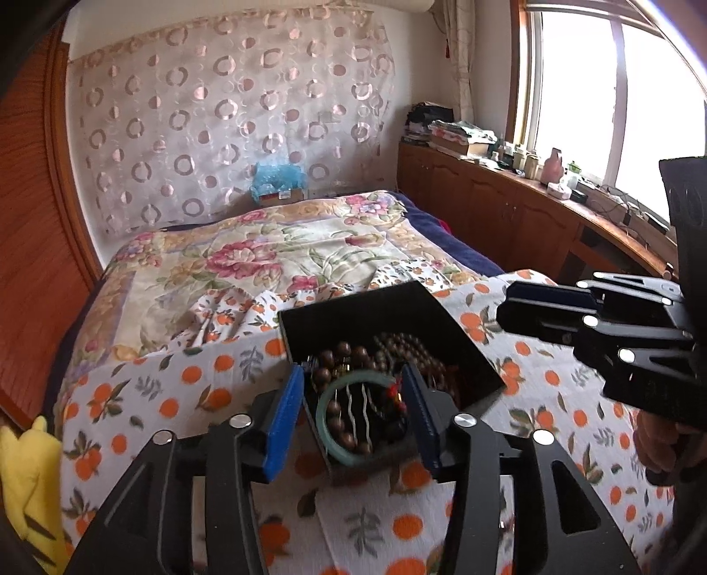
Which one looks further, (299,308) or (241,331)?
(241,331)

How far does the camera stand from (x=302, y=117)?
1.54 meters

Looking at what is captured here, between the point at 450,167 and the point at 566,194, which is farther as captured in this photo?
the point at 450,167

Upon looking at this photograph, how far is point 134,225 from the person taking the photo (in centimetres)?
142.9

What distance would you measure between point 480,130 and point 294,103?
1240 millimetres

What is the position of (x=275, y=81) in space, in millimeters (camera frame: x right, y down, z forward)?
(-505, -1439, 1297)

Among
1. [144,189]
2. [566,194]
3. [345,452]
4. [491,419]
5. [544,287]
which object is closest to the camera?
[544,287]

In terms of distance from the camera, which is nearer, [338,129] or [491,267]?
[491,267]

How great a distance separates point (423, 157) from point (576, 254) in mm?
1258

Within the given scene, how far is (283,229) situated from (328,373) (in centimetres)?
99.1

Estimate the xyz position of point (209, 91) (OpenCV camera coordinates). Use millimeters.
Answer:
(-907, -1325, 1154)

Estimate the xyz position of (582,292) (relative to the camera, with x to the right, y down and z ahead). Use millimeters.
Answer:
(124, -5, 108)

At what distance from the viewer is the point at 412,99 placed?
167.8 centimetres

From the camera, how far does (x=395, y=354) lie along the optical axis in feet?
0.75

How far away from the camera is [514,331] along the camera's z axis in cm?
11.9

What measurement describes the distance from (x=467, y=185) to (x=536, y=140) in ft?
2.47

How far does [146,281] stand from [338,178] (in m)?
1.54

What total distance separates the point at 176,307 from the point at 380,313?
0.71m

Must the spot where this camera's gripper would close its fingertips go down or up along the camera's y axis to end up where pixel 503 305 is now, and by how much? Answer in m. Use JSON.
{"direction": "up", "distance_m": 0.032}

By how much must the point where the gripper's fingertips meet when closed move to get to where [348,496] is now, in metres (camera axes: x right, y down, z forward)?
(-0.003, 0.098, 0.020)

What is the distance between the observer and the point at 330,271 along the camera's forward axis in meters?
0.84

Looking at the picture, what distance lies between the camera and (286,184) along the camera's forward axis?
1698mm

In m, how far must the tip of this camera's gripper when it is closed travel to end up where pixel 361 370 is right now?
0.07

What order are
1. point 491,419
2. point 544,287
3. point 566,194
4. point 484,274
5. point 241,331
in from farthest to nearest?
1. point 566,194
2. point 484,274
3. point 241,331
4. point 491,419
5. point 544,287

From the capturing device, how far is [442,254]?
956 mm

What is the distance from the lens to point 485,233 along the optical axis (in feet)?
4.70

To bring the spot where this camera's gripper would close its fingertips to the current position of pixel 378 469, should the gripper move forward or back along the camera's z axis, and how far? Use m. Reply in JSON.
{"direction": "forward", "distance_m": 0.026}
